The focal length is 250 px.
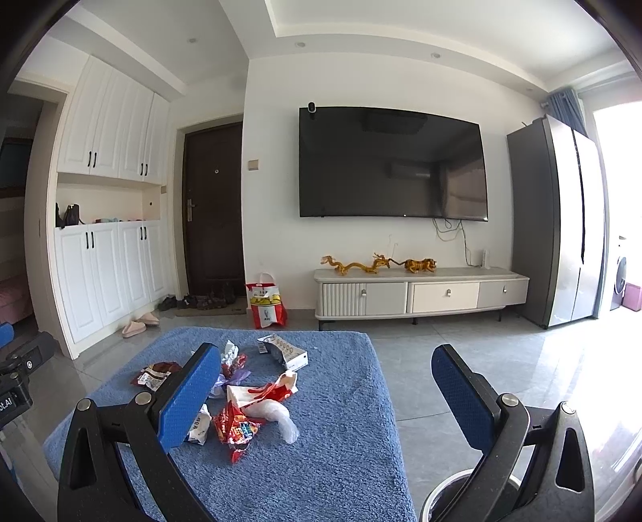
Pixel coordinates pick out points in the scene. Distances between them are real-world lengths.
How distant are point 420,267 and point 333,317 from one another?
74.3cm

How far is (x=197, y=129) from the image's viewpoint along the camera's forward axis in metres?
2.206

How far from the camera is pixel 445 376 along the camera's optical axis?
0.097 meters

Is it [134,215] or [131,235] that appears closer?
[131,235]

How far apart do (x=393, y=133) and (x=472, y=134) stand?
0.741m

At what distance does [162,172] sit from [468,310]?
3.257 m

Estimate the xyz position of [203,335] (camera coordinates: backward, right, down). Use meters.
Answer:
(-0.626, -0.348, 0.176)

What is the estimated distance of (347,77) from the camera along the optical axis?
160.3 centimetres

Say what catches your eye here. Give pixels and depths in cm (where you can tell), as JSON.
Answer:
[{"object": "TV cabinet", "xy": [421, 293], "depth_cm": 164.2}, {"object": "white box", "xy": [287, 352], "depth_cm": 49.5}, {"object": "grey fridge", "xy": [562, 225]}]

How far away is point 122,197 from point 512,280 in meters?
3.716

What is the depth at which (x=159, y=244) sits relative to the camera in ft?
7.317

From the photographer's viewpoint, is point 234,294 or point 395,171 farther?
point 234,294

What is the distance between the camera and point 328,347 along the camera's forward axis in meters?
0.579

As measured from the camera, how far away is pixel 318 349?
571 mm

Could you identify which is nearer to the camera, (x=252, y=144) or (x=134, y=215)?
(x=252, y=144)

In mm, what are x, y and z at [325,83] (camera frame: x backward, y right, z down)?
(-1621, -7, -1583)

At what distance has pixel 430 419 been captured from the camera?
820 mm

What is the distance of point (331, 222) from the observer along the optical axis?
5.982ft
